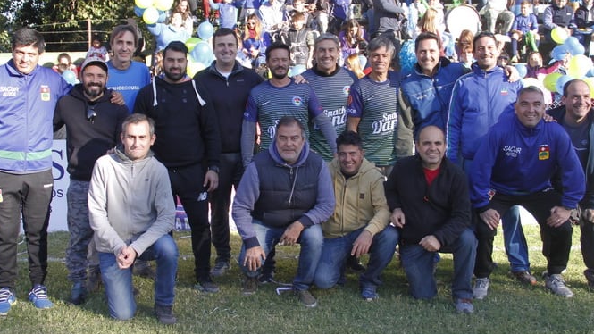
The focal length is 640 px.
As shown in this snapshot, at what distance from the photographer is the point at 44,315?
439 centimetres

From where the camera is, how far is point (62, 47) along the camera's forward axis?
63.8 ft

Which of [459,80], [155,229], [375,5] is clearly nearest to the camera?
[155,229]

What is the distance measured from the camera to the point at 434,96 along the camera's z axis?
17.3 ft

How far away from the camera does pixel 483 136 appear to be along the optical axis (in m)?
5.12

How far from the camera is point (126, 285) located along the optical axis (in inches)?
172

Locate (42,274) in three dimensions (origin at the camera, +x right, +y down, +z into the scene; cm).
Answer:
(-188, 80, 470)

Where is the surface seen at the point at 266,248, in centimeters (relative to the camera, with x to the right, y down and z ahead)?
(-23, 61, 482)

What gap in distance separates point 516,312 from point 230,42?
2.95 meters

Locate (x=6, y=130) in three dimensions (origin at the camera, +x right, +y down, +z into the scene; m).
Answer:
(-2.02, -0.25, 4.39)

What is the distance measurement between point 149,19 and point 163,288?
9416 millimetres

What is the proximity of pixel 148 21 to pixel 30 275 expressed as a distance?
29.2ft

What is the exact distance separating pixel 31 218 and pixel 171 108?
1278 mm

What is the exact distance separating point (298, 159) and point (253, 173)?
0.35 metres

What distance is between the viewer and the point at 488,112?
202 inches

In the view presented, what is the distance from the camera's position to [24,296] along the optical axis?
483 cm

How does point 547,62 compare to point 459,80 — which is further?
point 547,62

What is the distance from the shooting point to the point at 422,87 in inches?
205

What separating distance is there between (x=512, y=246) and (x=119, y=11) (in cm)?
1691

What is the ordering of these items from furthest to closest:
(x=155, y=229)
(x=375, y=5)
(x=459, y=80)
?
(x=375, y=5), (x=459, y=80), (x=155, y=229)

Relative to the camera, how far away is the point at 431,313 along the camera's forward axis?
4.47 meters

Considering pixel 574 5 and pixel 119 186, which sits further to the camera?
pixel 574 5

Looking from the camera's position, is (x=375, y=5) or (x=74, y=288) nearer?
(x=74, y=288)
